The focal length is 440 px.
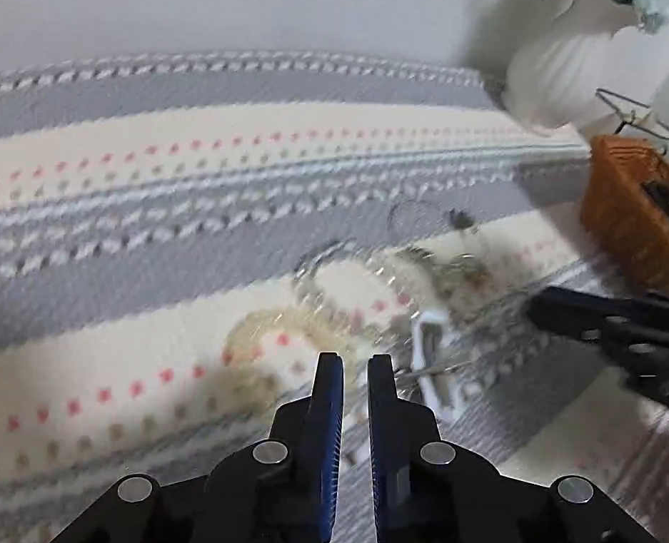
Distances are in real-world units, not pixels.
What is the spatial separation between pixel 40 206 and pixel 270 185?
12.4 centimetres

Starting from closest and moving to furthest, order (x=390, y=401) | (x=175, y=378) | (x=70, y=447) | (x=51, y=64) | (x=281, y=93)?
(x=390, y=401)
(x=70, y=447)
(x=175, y=378)
(x=51, y=64)
(x=281, y=93)

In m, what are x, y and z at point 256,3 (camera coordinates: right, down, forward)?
(-0.061, -0.198, 0.281)

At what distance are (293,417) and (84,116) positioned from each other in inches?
8.41

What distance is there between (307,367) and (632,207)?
0.251 meters

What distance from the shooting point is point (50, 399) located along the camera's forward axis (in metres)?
0.133

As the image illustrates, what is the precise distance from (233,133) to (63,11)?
153 mm

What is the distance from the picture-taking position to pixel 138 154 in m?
0.214

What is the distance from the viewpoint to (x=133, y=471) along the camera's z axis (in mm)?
130

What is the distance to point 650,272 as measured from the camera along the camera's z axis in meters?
0.269

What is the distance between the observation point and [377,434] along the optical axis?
0.087 m

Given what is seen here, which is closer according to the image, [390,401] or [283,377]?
[390,401]

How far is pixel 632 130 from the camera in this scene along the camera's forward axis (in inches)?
19.86

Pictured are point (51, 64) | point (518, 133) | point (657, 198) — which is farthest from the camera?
point (518, 133)

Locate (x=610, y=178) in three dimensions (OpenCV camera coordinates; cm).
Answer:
(20.0, -6.6, 26.9)

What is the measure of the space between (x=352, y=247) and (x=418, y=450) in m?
0.156

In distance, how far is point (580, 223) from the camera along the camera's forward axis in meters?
0.328

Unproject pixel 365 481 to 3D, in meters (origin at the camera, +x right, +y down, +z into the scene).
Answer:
(0.011, 0.081, 0.155)

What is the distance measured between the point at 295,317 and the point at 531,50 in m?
0.364

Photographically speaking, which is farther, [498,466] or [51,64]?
[51,64]

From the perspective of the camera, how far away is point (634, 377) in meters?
0.143

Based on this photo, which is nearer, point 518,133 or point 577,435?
point 577,435

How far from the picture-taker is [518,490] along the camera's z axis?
2.72 inches
